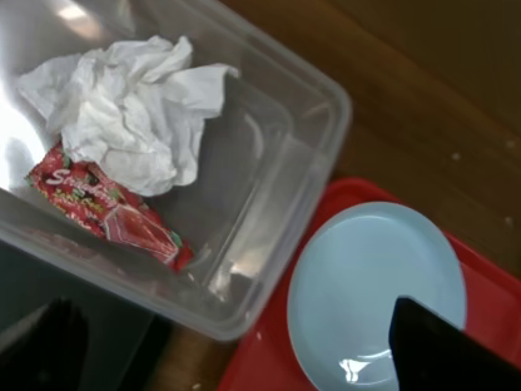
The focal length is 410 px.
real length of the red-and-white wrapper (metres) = 0.131
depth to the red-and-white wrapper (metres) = 0.310
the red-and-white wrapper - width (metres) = 0.041
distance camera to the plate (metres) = 0.379
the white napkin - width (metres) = 0.123
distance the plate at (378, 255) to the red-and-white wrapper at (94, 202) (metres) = 0.256
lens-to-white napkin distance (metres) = 0.293
